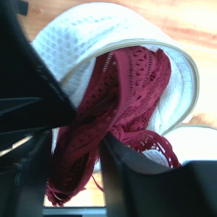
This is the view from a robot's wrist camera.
**Camera distance of point (176, 55)? Roughly is fine. Reply in plain English.**
I'd say 12 cm.

**How much more remote from the camera is point (113, 122) than point (133, 188)? Roughly is fine. Reply in plain English.**
Estimated 4 cm.

**Of point (174, 26) and point (6, 206), is the latter farther from the camera? Reply YES or NO.**
NO.

